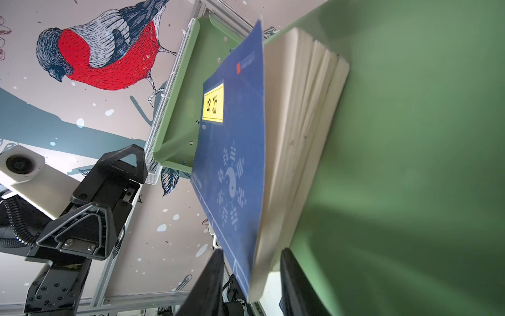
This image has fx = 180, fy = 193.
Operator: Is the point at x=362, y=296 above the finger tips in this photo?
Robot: No.
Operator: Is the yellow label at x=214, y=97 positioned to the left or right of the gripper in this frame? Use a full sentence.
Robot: To bring the tool in line with the yellow label at x=214, y=97, nudge it left.
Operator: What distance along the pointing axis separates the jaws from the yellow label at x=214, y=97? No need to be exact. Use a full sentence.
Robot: Depth-wise, along the approach, the yellow label at x=214, y=97 lies in front of the fingers by 5 inches.
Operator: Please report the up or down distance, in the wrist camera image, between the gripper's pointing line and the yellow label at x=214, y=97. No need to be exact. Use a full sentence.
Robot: Measured in the wrist cam image, the yellow label at x=214, y=97's vertical distance from the end effector's aim line is 2 inches up.
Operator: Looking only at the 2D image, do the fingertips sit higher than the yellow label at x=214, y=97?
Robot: No.
